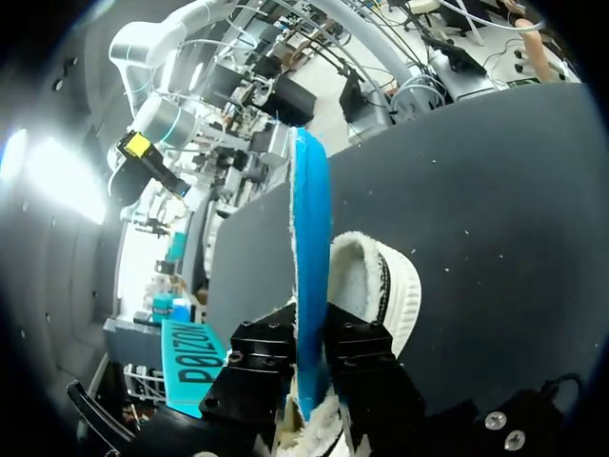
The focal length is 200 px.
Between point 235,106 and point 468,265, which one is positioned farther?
point 235,106

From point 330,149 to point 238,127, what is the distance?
11.220 ft

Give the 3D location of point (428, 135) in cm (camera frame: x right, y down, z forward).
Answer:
(11.0, -9.2, 14.8)

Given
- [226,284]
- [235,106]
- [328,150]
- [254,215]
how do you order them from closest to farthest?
[254,215] < [226,284] < [328,150] < [235,106]

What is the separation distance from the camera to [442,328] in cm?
10.7

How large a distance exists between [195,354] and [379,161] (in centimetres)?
47.0

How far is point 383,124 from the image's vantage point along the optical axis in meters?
0.762

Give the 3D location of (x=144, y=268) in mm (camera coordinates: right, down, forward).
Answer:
(-3793, 760, 3367)

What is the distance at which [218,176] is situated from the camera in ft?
11.104

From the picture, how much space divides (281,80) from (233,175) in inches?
67.66

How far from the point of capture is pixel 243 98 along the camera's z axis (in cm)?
168.9

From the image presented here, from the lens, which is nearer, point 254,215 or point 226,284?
point 254,215

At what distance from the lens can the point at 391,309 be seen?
11.1 centimetres

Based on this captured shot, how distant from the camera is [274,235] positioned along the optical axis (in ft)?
1.043

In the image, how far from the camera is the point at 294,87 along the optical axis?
1.788 metres

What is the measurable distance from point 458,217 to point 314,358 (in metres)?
0.133

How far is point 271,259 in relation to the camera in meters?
0.308

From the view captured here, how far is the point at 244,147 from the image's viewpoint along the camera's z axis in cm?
195.2

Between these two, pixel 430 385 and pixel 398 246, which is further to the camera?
pixel 398 246

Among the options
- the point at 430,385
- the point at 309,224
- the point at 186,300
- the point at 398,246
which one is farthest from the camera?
the point at 186,300

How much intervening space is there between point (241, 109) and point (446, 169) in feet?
7.372

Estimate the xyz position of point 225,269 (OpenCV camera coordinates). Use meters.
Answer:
(-0.218, 0.091, 0.482)

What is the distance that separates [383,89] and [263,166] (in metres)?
1.636
